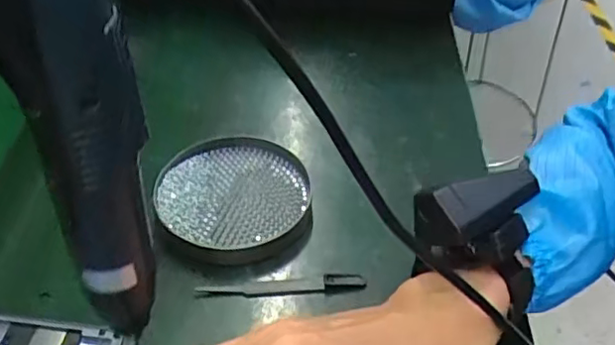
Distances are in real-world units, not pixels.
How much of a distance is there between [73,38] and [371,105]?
0.418 meters

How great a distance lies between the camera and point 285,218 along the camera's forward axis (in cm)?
45.0

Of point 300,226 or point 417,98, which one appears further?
point 417,98

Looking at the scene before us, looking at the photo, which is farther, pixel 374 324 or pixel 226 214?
pixel 226 214

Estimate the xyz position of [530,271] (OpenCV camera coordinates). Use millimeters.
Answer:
(123, 55, 341)

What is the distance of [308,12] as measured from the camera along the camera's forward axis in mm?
738

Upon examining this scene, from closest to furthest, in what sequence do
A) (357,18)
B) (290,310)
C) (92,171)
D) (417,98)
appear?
(92,171) → (290,310) → (417,98) → (357,18)

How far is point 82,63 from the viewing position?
0.606 ft

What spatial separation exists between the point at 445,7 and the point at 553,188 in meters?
0.375

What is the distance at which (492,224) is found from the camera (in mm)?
316

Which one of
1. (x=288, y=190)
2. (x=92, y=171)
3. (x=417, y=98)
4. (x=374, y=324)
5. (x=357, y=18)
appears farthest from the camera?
(x=357, y=18)

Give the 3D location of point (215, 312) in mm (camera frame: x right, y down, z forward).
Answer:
(-60, 92, 401)

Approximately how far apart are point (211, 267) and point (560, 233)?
226 millimetres

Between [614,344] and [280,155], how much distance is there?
997mm

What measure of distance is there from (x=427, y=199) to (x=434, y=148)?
0.230 metres

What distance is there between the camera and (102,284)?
0.822ft

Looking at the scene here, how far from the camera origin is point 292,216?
450 mm

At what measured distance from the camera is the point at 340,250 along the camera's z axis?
1.427 feet

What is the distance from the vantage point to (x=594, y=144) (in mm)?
382

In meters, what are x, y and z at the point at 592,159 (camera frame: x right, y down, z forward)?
(0.173, -0.008, 0.372)

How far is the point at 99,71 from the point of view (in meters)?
0.189

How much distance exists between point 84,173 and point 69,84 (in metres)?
0.034

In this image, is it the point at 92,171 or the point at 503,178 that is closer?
the point at 92,171
